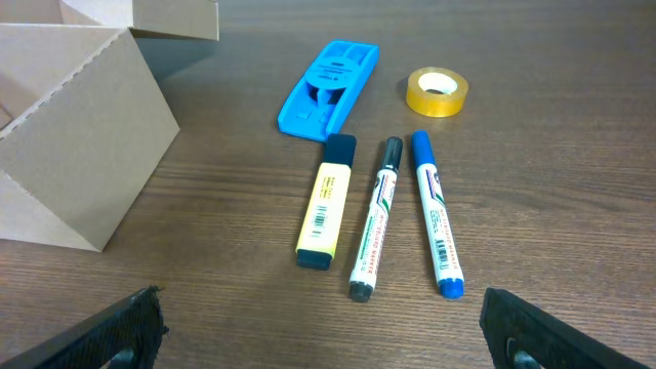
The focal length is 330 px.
How far into the scene is the spot at (253, 66), counting from the camera?
Options: 15.3 in | 10.4 in
15.3 in
At what distance from the camera does the spot at (578, 183) appear?
Options: 10.1 in | 22.2 in | 6.8 in | 15.0 in
10.1 in
How far away from the viewer does the spot at (538, 154) sit?
Options: 10.9 in | 7.1 in
10.9 in
what depth is the spot at (423, 197) at
Options: 9.5 in | 16.5 in
9.5 in
